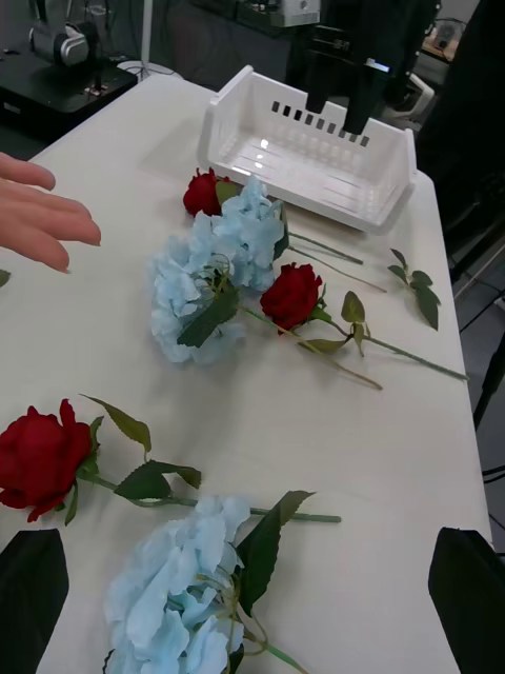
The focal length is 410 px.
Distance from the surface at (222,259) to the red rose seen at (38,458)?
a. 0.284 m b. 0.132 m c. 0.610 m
a.
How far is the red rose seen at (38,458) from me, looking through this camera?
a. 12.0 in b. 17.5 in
a.
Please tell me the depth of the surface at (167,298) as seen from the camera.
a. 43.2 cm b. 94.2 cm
a.
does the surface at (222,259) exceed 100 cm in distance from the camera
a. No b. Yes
a.
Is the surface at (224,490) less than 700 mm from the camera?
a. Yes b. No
a.
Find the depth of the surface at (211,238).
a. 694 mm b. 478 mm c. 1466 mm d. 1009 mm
b.
